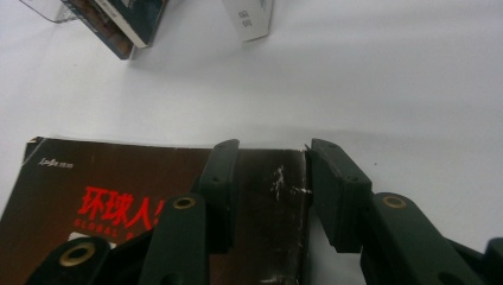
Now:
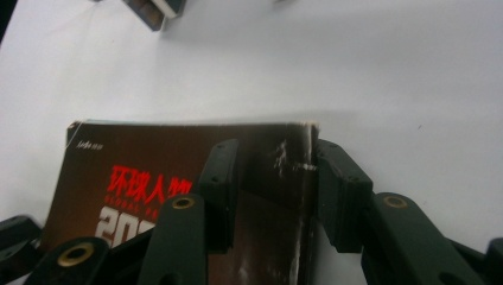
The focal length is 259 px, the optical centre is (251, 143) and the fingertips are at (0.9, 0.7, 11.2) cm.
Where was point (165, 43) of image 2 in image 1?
[133, 72]
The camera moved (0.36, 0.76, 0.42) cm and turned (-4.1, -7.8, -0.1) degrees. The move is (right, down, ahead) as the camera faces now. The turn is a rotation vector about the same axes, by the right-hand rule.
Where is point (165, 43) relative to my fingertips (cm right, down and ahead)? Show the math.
Match in image 1: (133, 72)
Lens distortion: small
Without the rotation = (133, 72) rotated by (4.1, 7.8, 0.1) degrees = (171, 56)
Disparity in y = 56 - 43 = 13 px
Pixels from centre = 56 - 143 = -87 px
Depth = (focal length · move down - pixels from centre · move ahead) / disparity = (259 · 0.76 - (-87) · 0.42) / 13 = (196.84 - (-36.54)) / 13 = 233.38 / 13 = 18.0 cm
Right of the camera = (x - centre x) · depth / focal length = (165 - 251) · 18.0 / 259 = -6.0 cm
Down from the camera = (y - centre y) · depth / focal length = (43 - 143) · 18.0 / 259 = -6.9 cm
From the fingertips = (right, down, depth) - fingertips = (-6.0, -6.9, 18.0) - (0.9, 0.7, 11.2) = (-6.9, -7.6, 6.8) cm
Would closing now pinch that exact spot? no
